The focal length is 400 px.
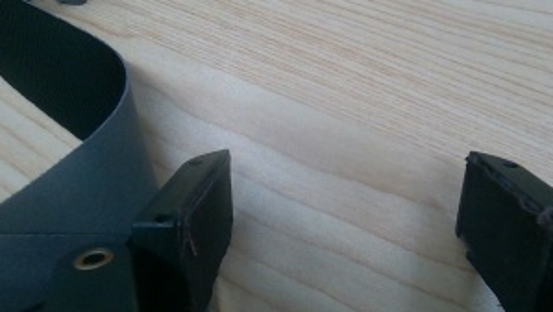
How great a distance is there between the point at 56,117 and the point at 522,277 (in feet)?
0.437

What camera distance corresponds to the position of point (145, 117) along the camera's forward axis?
13.1 centimetres

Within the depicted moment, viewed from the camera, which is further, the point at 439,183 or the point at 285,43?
the point at 285,43

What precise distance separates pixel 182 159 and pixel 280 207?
34 mm

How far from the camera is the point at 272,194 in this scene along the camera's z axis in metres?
0.115

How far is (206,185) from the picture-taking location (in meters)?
0.080

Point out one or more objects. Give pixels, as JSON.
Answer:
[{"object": "visor band", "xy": [73, 109]}]

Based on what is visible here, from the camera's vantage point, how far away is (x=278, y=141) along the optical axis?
123 mm

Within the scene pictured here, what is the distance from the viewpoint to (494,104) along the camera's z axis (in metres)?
0.125

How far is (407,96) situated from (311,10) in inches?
2.01

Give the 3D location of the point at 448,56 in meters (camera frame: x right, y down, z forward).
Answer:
(0.060, -0.035, 0.136)

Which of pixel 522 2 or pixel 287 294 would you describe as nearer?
pixel 287 294

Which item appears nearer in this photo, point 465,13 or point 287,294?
point 287,294

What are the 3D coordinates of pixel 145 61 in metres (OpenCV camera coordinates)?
(-0.045, -0.033, 0.143)

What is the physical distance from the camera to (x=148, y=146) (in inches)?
4.95

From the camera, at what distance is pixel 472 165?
0.084 metres

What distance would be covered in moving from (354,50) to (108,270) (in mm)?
108

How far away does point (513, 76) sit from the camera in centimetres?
13.0
